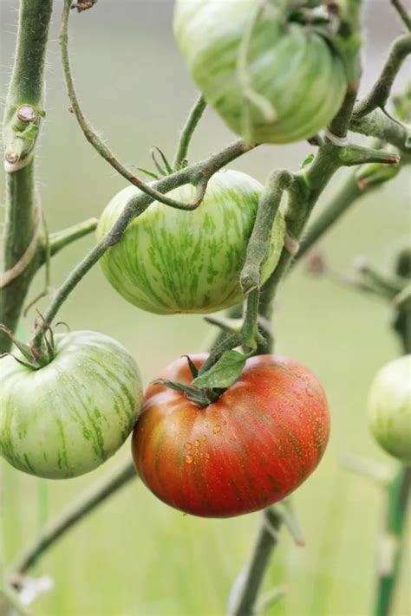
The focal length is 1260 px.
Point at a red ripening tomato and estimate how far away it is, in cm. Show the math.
Location: (232, 437)
Edges: (137, 467), (328, 410)
Size in pixels = sqrt((328 - 137)^2 + (467 - 410)^2) = 199 px
Real size ≈ 7.5 cm
Distance = focal length * real size / size in pixels = 1260 * 7.5 / 199 = 47.5 cm
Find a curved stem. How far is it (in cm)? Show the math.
Location: (130, 217)
Edges: (33, 340), (241, 140)
Size in pixels = sqrt((241 - 33)^2 + (340 - 140)^2) = 289 px
Real size ≈ 10.4 cm
Distance = focal length * real size / size in pixels = 1260 * 10.4 / 289 = 45.3 cm
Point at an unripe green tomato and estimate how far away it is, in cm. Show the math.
Location: (187, 248)
Edges: (107, 279), (279, 215)
Size in pixels = sqrt((279 - 107)^2 + (279 - 215)^2) = 184 px
Real size ≈ 6.9 cm
Distance = focal length * real size / size in pixels = 1260 * 6.9 / 184 = 47.2 cm
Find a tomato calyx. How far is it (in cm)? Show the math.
Location: (192, 392)
Edges: (154, 380), (217, 399)
Size in pixels = sqrt((217 - 154)^2 + (399 - 380)^2) = 66 px
Real size ≈ 2.5 cm
Distance = focal length * real size / size in pixels = 1260 * 2.5 / 66 = 47.7 cm
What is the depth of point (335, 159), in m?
0.46
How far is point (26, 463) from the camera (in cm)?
47.5
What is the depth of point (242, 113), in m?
0.38
